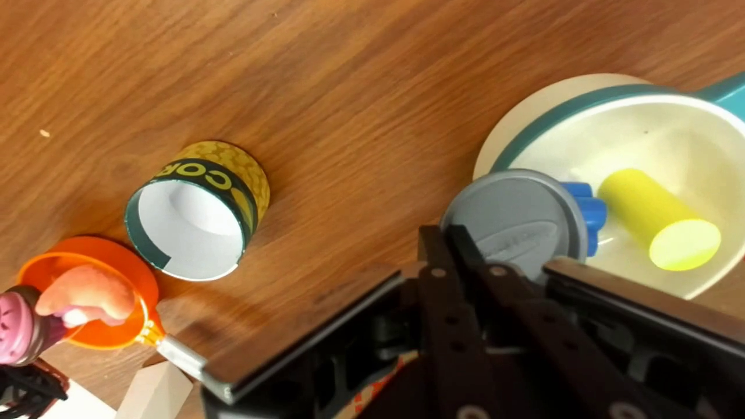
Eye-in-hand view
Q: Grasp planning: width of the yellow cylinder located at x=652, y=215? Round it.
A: 0.03 m
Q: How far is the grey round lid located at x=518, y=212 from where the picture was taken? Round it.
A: It's 0.17 m away.
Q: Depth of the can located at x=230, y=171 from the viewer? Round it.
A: Its depth is about 0.24 m.
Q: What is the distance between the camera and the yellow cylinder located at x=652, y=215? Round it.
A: Depth: 0.22 m.
